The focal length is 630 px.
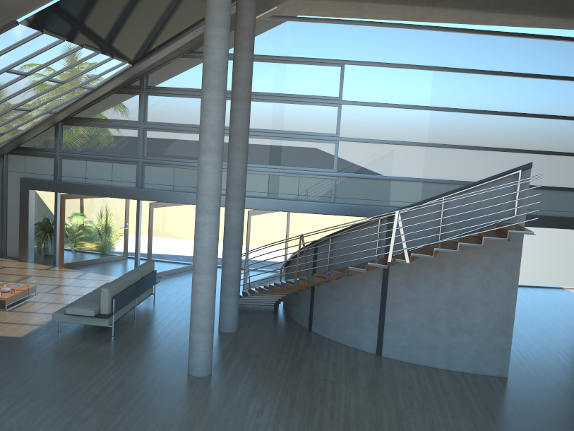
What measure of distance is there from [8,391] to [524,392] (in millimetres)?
7800

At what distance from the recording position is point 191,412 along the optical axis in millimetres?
8473

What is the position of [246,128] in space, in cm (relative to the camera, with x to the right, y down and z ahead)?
(-76, -162, 1165)

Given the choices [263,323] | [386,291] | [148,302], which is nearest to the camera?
[386,291]

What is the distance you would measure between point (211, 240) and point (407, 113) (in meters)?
7.77

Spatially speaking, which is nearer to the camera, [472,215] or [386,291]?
[472,215]

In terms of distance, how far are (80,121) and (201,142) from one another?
322 inches

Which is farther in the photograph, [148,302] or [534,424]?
[148,302]

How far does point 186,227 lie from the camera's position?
16965 mm

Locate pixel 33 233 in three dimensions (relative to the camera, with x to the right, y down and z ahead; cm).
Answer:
(-691, 49, 1704)

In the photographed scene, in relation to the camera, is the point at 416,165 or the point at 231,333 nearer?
the point at 231,333

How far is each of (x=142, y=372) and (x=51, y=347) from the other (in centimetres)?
195

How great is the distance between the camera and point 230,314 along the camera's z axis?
12031mm

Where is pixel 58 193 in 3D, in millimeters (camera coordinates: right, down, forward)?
(-6115, -578, 16769)

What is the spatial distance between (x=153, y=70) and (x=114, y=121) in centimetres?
170

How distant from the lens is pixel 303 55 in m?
15.3

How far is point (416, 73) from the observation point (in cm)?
1535

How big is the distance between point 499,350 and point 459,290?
1212 millimetres

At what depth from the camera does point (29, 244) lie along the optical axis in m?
16.9

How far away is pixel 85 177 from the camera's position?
54.2ft

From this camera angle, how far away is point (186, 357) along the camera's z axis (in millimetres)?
10578

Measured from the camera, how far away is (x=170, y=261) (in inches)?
651

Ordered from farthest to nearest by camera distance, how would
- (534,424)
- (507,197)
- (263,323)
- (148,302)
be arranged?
(148,302), (263,323), (507,197), (534,424)
